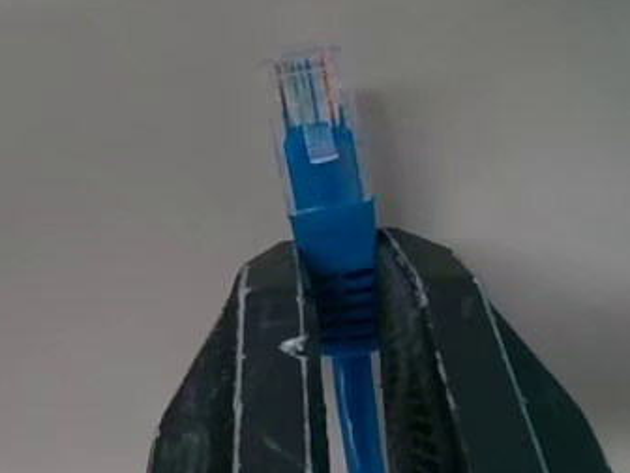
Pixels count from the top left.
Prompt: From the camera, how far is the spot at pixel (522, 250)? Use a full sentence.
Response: In camera coordinates, the spot at pixel (522, 250) has a depth of 0.105 metres.

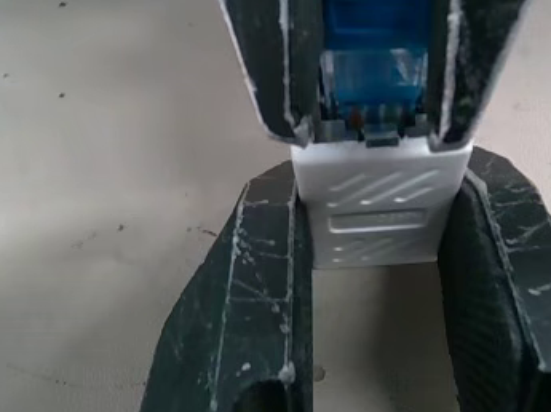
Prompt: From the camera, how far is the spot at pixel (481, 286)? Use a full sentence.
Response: In camera coordinates, the spot at pixel (481, 286) has a depth of 0.067 metres.

